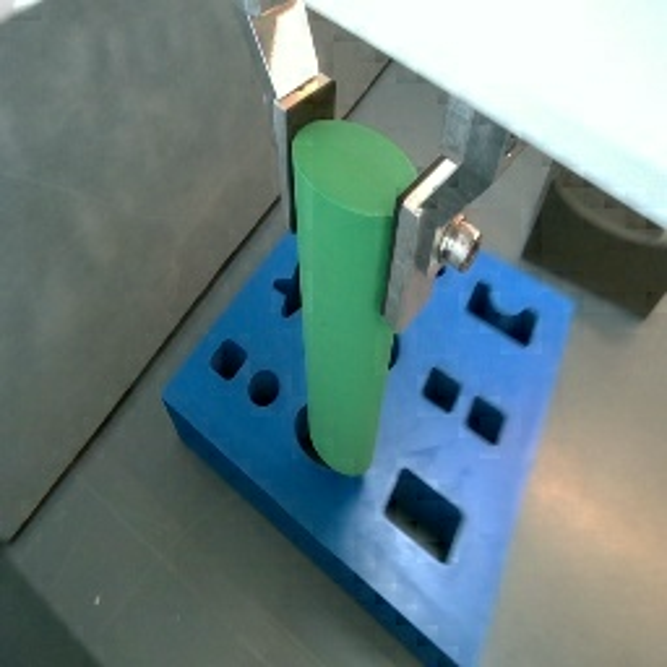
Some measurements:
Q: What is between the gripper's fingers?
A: A green peg is held between the gripper's fingers.
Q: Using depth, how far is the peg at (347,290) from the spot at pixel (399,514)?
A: 18.5 cm
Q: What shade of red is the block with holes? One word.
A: Blue
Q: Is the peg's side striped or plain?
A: The peg's side is plain, with no stripes.
